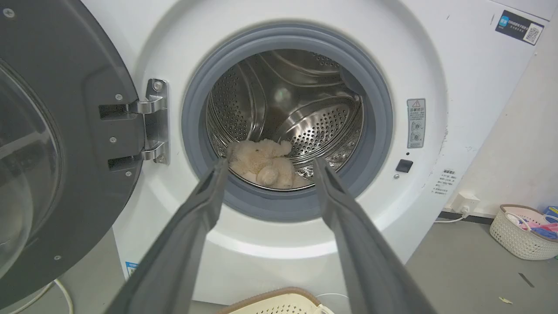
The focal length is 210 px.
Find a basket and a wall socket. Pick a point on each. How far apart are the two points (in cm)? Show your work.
Basket: pixel (508, 237), depth ≈ 90.7 cm
Wall socket: pixel (465, 202), depth ≈ 99.4 cm
Difference in the image plane ≈ 20.9 cm
Depth difference = 99.4 − 90.7 = 8.7 cm
Straight-line distance = √(difference in the image plane² + depth difference²) = √(20.9² + 8.7²) = 22.6 cm
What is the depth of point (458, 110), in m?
0.297
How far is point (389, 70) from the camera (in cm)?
29.7
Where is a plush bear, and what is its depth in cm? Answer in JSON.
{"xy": [260, 164], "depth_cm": 54.5}
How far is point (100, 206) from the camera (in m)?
0.299
